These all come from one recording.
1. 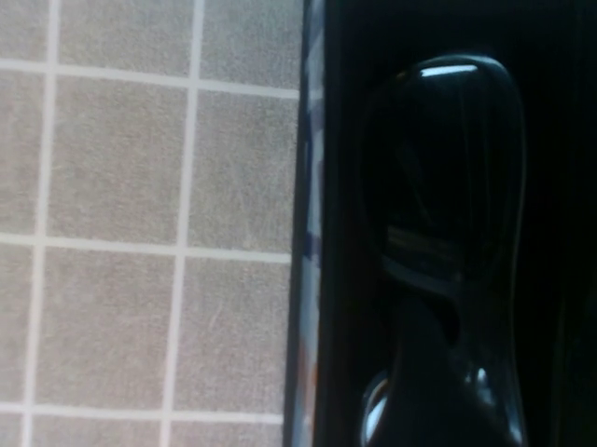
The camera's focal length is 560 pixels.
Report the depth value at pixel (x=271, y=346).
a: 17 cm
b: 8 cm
a
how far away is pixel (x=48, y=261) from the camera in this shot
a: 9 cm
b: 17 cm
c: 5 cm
b
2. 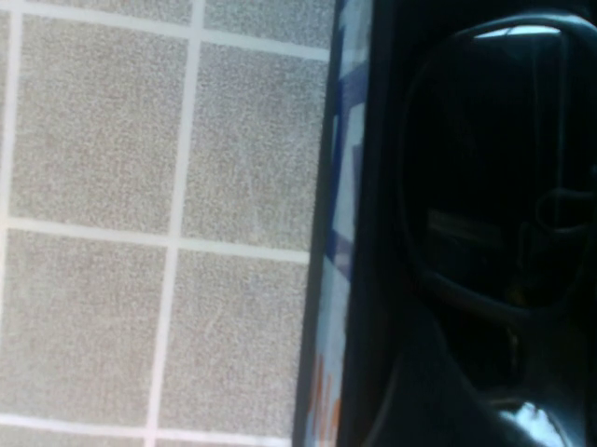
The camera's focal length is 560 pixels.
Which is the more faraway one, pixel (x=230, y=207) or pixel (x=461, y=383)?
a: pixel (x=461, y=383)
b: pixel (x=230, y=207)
b
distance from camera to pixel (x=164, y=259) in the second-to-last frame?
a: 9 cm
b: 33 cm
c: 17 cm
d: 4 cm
c
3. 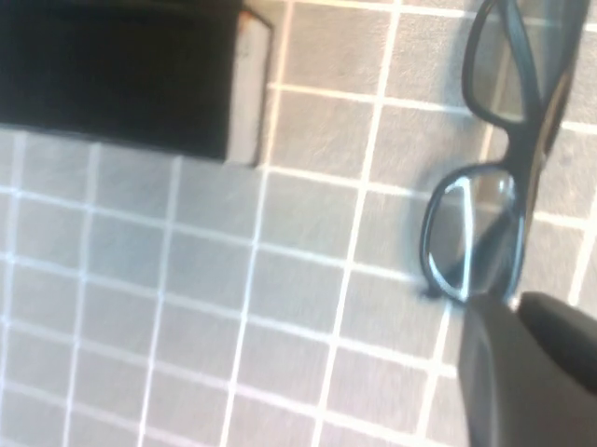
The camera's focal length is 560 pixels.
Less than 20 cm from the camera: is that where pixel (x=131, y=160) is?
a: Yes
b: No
b
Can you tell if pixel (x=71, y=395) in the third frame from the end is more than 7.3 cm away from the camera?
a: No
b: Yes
b
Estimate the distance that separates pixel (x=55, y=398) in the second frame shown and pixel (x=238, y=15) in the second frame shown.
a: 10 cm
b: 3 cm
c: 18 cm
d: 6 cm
a
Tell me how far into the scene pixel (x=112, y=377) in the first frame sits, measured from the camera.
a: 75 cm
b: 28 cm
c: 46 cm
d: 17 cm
d
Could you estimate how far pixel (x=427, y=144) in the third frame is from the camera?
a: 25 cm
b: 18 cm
a
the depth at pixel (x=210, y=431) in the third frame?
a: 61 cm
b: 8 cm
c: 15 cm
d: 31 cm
d
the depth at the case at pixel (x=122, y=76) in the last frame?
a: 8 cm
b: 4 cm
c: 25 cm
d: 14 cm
c
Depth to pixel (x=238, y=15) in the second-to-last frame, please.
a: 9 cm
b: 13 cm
b
